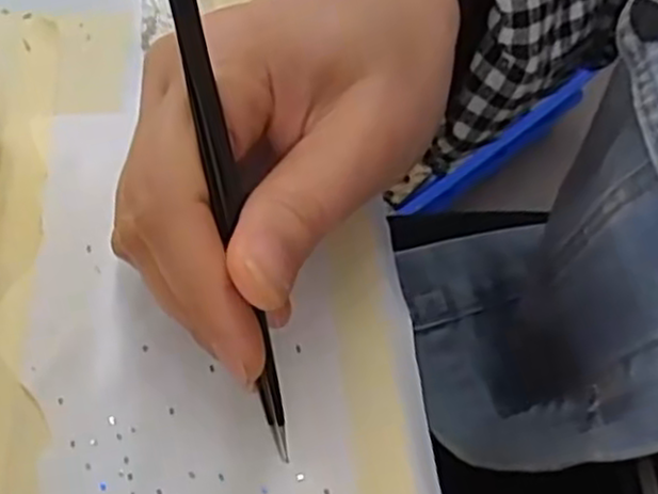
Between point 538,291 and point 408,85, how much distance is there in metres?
0.174

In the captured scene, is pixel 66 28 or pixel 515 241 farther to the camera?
pixel 515 241

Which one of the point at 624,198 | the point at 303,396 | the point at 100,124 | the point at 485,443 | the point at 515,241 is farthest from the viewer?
the point at 515,241

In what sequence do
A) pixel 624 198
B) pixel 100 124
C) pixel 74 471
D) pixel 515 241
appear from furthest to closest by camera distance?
pixel 515 241
pixel 624 198
pixel 100 124
pixel 74 471

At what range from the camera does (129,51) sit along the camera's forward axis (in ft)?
0.879

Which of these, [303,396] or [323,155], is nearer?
[323,155]

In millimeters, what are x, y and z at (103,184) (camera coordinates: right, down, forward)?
(-71, -20, 234)

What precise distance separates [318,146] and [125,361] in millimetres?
77

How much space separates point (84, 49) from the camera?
265 mm

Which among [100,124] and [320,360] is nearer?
[320,360]

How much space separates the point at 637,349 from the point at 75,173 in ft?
0.620

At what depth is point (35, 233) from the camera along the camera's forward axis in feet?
0.721

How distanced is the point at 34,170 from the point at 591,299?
200 millimetres

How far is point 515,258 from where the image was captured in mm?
444

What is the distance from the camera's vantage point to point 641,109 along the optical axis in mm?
263

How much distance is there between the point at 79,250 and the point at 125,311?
2.6 cm

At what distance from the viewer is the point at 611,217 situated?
0.926ft

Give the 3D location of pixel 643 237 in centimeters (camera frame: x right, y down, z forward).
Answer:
(9.5, -0.2, 26.5)

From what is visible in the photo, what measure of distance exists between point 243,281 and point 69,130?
0.117m

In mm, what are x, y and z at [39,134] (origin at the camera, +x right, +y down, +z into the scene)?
(-95, -37, 239)

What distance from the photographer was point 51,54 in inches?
10.20

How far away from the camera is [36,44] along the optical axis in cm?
26.0

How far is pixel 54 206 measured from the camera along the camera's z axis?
226 millimetres
